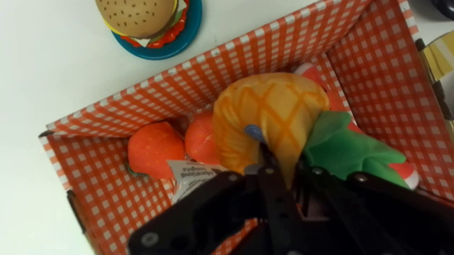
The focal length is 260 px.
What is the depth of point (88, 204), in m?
0.190
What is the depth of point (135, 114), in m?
0.202
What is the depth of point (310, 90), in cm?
16.2
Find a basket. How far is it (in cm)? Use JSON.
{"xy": [355, 36], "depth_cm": 21.0}
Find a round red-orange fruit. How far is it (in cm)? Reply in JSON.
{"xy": [156, 144], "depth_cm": 22.7}
